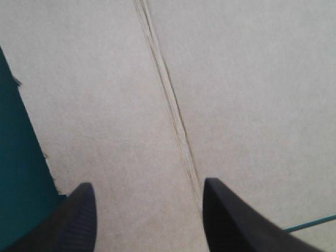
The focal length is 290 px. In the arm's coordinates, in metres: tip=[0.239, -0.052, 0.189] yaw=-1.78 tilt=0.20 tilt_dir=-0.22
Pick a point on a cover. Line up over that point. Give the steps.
Cover: at (91, 111)
Spot straight below the gripper: (148, 142)
Error right in the image ≈ -0.043 m
Error up in the image ≈ 0.027 m
Image right, in the arm's axes = (cos(yaw), sin(yaw)) = (cos(-1.78), sin(-1.78)) = (-0.208, -0.978)
Image up, in the arm's axes = (-sin(yaw), cos(yaw)) = (0.978, -0.208)
Move = error right × image right + error up × image up = -0.043 × (-0.208, -0.978) + 0.027 × (0.978, -0.208) = (0.035, 0.036) m
Target = tip + move = (0.239, -0.052) + (0.035, 0.036) = (0.274, -0.016) m
Length of the move = √(0.035² + 0.036²) = 0.050 m
Lined up already (within 0.02 m)? 0.050 ≥ 0.02, so no
